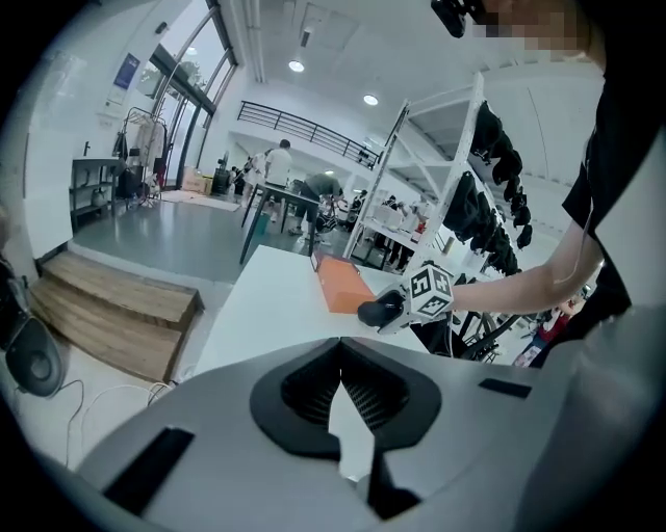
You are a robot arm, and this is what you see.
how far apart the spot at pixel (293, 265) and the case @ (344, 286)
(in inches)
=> About 11.4 in apart.
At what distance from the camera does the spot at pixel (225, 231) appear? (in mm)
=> The spot at pixel (225, 231) sits about 1996 mm away.
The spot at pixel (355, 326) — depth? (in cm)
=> 45.5 cm, roughly.
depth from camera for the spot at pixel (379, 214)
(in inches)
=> Depth: 95.3 in.
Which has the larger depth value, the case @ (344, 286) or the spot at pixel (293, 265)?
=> The spot at pixel (293, 265), by depth.
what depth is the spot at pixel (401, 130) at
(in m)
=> Its depth is about 0.892 m.
